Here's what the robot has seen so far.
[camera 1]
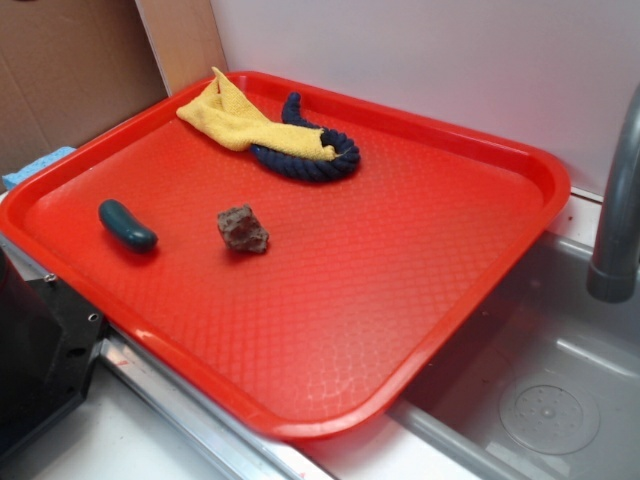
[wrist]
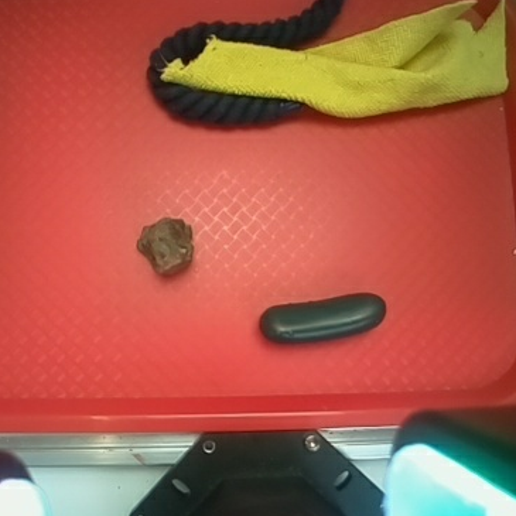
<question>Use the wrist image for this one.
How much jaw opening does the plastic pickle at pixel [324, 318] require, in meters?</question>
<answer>0.024 m</answer>
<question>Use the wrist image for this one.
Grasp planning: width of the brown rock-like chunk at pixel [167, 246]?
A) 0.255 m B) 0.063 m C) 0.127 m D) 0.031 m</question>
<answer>D)</answer>
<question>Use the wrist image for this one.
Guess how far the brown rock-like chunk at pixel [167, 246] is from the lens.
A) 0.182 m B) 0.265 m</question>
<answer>B)</answer>
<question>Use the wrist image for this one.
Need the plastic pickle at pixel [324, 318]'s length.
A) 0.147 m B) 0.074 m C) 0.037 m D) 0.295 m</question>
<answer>B)</answer>
